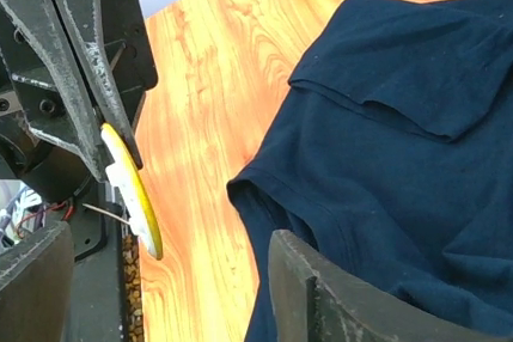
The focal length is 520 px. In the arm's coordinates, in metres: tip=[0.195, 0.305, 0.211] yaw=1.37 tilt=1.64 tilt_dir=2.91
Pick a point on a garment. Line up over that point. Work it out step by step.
Garment: pixel (478, 160)
Where the gripper would land: (169, 234)
Error right in the picture ≈ 0.112 m
Error up in the picture ≈ 0.139 m
Picture right, in the arm's axes = (cos(yaw), sin(yaw)) = (cos(1.37), sin(1.37)) = (0.199, 0.980)
Picture up, in the arm's axes = (-sin(yaw), cos(yaw)) = (-0.980, 0.199)
Move = error right * picture right + error up * picture up = 0.112 * (0.199, 0.980) + 0.139 * (-0.980, 0.199) = (-0.114, 0.137) m
New position = tip + move = (0.195, 0.305) + (-0.114, 0.137) = (0.081, 0.442) m
Distance to move = sqrt((-0.114)^2 + 0.137^2) = 0.178 m
Lined up before moving (within 0.02 m)? 0.178 >= 0.02, so no
